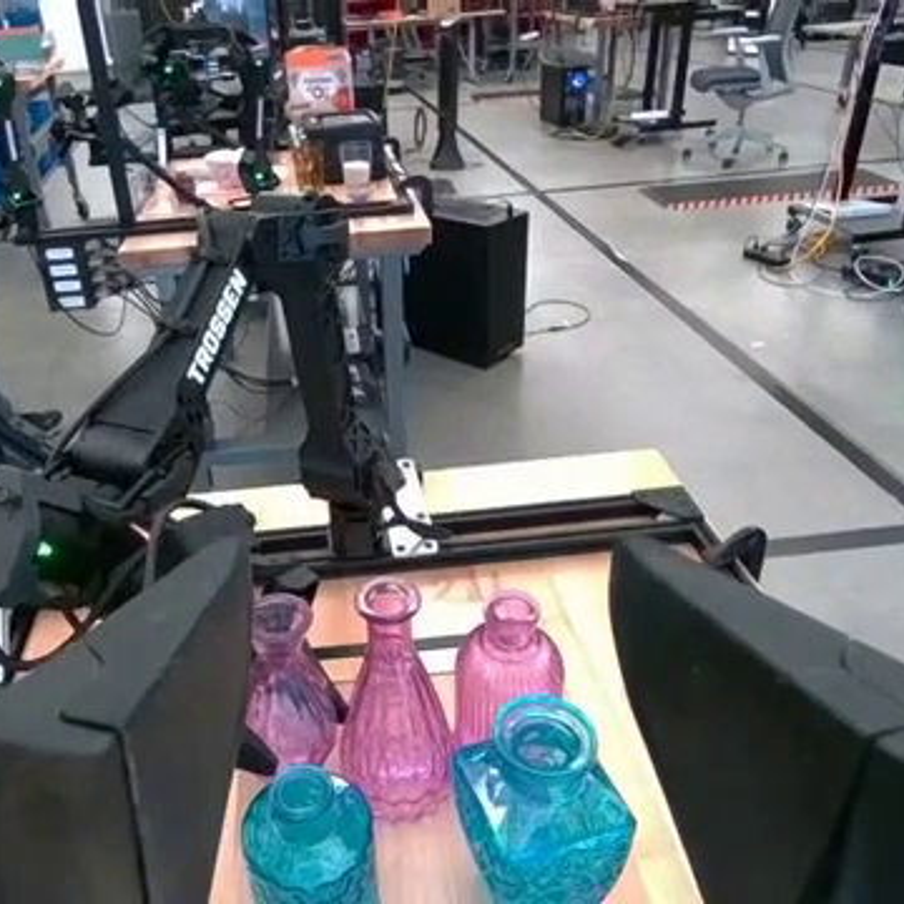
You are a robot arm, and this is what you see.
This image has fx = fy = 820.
Question: If a rail moved the gripper sideways until it reached the blue vase seen at (543, 814), would it carry the gripper right or left in the camera image?
(1) left
(2) right
Answer: (2) right

Question: Could a small leftward step, from the camera's view, help line the gripper up with the pink vase seen at (511, 664)?
(1) yes
(2) no
Answer: (2) no

Question: Would you agree or disagree that, from the camera's view, the blue vase seen at (543, 814) is not on the gripper's right?
(1) agree
(2) disagree
Answer: (2) disagree

